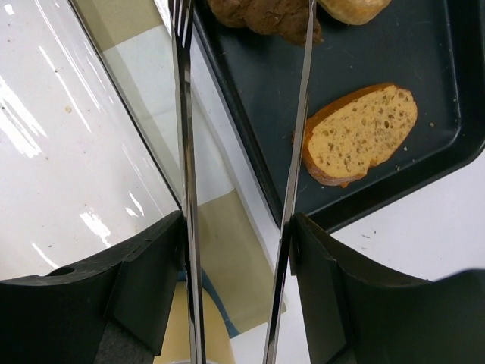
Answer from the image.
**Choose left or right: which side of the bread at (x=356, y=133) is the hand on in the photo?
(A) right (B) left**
(B) left

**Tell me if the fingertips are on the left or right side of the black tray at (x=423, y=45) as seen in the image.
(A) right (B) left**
(B) left

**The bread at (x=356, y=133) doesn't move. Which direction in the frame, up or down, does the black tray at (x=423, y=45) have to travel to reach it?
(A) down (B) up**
(A) down

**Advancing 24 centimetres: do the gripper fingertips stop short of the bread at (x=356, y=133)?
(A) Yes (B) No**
(B) No

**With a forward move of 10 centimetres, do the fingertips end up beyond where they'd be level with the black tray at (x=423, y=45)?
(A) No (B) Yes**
(A) No

